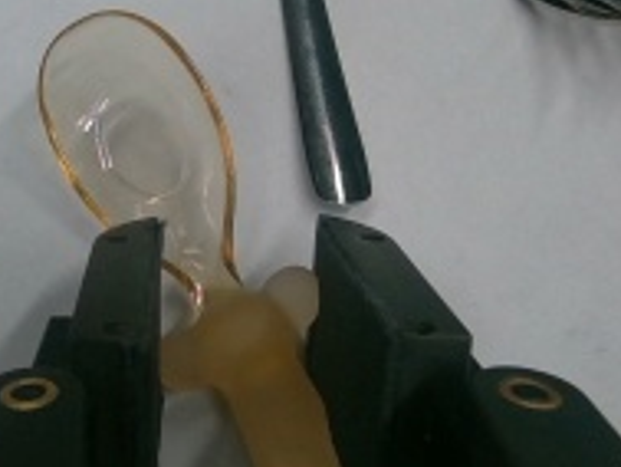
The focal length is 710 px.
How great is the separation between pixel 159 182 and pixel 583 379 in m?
0.073

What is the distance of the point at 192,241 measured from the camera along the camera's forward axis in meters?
0.099

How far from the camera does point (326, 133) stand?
12.9cm

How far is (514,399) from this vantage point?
72mm

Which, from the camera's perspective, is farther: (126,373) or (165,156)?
(165,156)

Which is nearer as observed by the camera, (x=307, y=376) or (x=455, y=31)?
(x=307, y=376)

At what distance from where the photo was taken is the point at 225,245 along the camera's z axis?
0.331 ft

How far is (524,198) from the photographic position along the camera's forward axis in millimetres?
133

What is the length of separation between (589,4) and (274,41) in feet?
0.202

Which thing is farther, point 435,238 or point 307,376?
point 435,238

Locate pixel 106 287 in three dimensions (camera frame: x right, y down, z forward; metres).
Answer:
(-0.023, 0.006, 0.077)

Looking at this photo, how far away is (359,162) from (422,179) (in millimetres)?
12

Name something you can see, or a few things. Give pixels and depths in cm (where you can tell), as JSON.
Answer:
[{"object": "metal spoon", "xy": [310, 21], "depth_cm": 14.0}, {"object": "clear amber plastic spoon", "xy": [142, 152]}]

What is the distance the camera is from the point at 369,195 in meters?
0.125

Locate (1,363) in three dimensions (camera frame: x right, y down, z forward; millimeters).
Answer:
(-47, 20, 102)

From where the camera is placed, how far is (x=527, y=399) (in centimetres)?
7.3

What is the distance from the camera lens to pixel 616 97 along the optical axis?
14.8cm
